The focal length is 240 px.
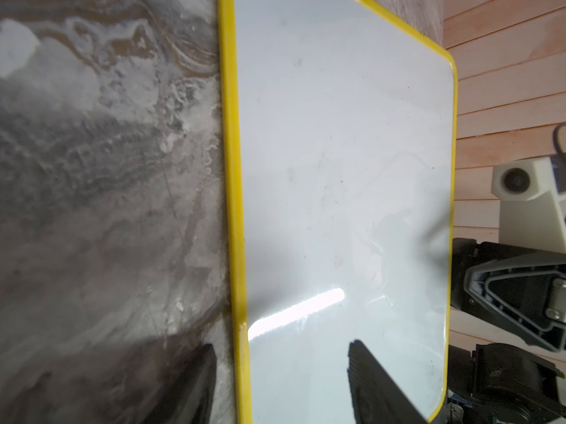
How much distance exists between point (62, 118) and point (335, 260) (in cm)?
12.7

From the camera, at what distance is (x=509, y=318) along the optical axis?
0.18 metres

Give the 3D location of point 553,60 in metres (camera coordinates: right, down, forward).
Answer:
(0.504, -0.265, 0.450)

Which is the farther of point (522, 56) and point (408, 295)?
point (522, 56)

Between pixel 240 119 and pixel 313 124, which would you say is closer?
pixel 240 119

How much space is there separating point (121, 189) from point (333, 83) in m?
0.12

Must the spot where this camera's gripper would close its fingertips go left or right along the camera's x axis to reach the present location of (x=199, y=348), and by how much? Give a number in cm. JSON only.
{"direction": "left", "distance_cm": 3.3}

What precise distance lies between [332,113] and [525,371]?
1.453 feet

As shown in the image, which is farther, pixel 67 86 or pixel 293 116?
pixel 293 116

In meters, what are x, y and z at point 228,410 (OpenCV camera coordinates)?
(-0.024, 0.082, 0.103)

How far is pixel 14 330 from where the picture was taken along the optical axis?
0.06m

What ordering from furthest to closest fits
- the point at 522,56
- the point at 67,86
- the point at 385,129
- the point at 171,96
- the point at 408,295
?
the point at 522,56, the point at 408,295, the point at 385,129, the point at 171,96, the point at 67,86

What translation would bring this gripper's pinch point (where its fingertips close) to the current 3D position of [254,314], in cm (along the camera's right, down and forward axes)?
(-1.3, -0.9, 1.2)

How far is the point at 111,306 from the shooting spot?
71 millimetres

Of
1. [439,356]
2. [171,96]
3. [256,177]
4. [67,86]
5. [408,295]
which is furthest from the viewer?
[439,356]

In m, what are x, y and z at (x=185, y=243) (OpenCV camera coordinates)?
(-0.036, 0.011, 0.087)

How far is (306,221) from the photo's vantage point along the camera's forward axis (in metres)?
0.12

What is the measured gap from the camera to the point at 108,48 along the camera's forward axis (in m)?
0.07

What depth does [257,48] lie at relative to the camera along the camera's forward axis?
0.10 meters

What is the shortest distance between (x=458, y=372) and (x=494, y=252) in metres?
0.26

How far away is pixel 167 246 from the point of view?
0.272ft

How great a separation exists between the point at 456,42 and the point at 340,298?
2.134ft

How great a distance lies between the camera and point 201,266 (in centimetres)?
9.2

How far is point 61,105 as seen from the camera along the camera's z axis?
63 mm

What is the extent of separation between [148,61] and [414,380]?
0.897ft

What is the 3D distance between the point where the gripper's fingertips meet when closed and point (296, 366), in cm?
3.7

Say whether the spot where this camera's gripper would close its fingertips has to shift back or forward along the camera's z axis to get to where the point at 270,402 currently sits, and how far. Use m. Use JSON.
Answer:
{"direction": "forward", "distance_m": 0.018}
